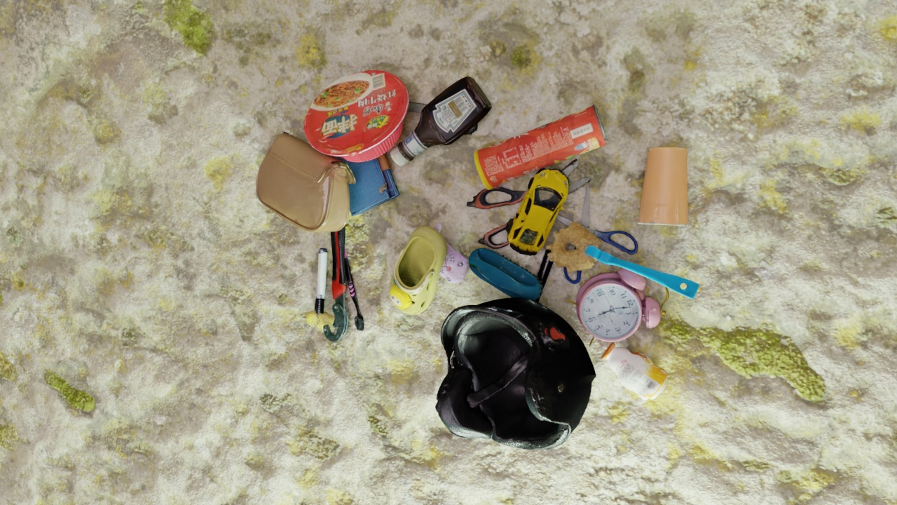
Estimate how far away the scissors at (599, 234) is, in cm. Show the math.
Edges: (584, 187), (638, 248)
True size parallel to the image plane ≈ 13.9 cm
Size in pixels = √((638 - 584)² + (248 - 187)²) = 81 px
Focal length ≈ 640 px
Distance = focal length × true size / size in pixels = 640 × 13.9 / 81 = 109.8 cm
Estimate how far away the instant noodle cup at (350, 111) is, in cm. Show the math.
Edges: (305, 116), (405, 116)
True size parallel to the image plane ≈ 17.6 cm
Size in pixels = 405 - 305 = 100 px
Distance = focal length × true size / size in pixels = 640 × 17.6 / 100 = 112.6 cm
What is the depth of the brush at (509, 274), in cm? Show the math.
Edges: (469, 255), (540, 296)
True size parallel to the image plane ≈ 14.1 cm
Size in pixels = √((540 - 469)² + (296 - 255)²) = 82 px
Distance = focal length × true size / size in pixels = 640 × 14.1 / 82 = 110.0 cm
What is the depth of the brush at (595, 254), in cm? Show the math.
Edges: (553, 245), (699, 286)
True size parallel to the image plane ≈ 24.4 cm
Size in pixels = √((699 - 553)² + (286 - 245)²) = 152 px
Distance = focal length × true size / size in pixels = 640 × 24.4 / 152 = 102.7 cm
